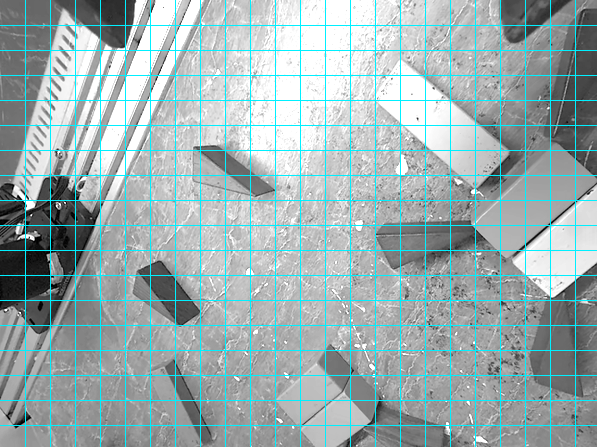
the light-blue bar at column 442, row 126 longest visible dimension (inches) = 3.4
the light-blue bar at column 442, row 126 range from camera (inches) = 9.0
